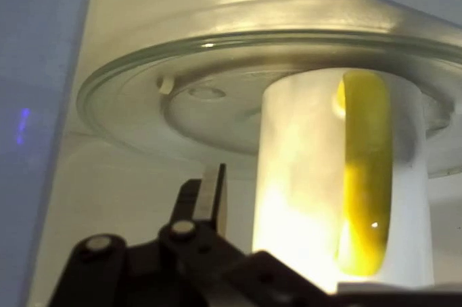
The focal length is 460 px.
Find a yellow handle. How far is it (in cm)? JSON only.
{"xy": [368, 171], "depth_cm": 15.9}
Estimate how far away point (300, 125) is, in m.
0.202
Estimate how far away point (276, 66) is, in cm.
21.5
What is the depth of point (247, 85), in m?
0.236
